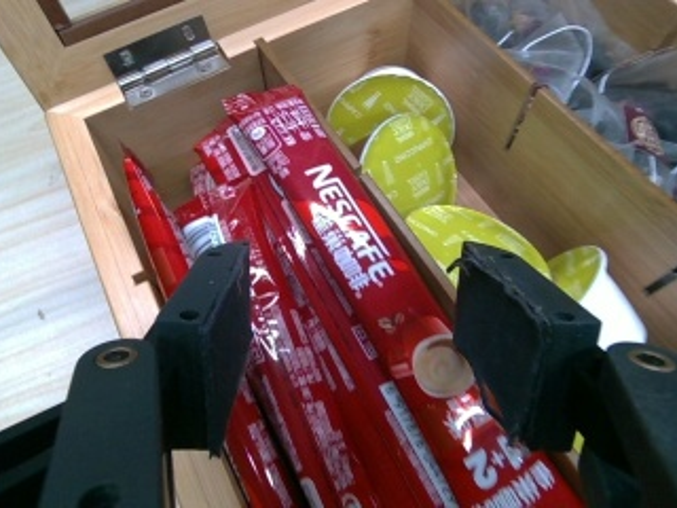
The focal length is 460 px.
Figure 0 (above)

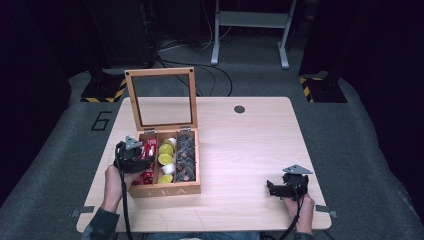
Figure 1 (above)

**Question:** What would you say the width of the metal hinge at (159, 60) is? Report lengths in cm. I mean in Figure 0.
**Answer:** 2.1 centimeters

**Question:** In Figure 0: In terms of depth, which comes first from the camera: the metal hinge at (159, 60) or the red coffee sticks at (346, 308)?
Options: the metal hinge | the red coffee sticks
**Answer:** the red coffee sticks

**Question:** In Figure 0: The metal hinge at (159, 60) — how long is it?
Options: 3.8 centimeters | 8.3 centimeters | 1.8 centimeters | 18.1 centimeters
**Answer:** 3.8 centimeters

